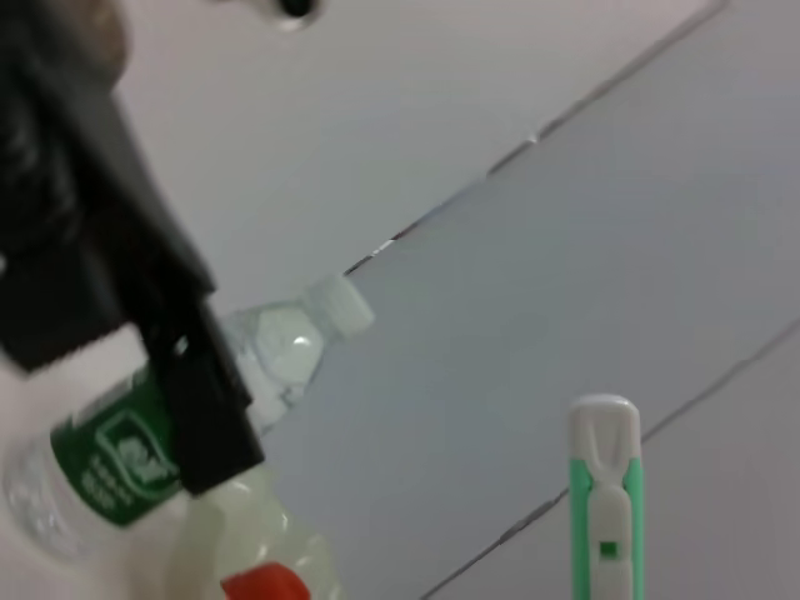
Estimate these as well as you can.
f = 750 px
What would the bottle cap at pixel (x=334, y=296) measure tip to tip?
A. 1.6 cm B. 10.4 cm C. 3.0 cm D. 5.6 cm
C.
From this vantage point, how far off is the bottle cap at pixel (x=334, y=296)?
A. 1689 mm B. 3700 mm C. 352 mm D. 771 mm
C.
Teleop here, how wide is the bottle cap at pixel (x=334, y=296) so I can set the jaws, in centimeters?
1.9 cm
